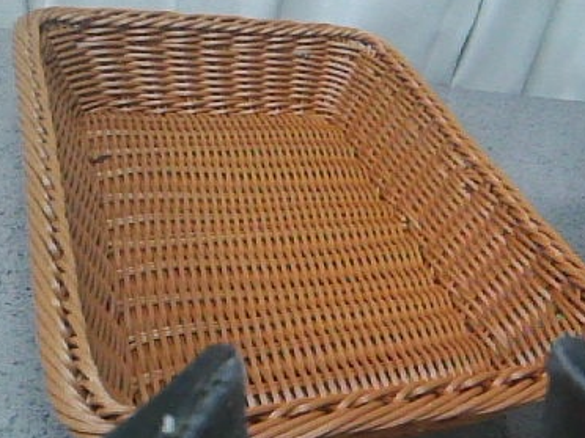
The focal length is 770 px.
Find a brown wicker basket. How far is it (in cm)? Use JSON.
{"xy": [261, 187], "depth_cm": 45.8}
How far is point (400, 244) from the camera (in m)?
0.445
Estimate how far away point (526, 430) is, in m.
0.370
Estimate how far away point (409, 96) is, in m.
0.502
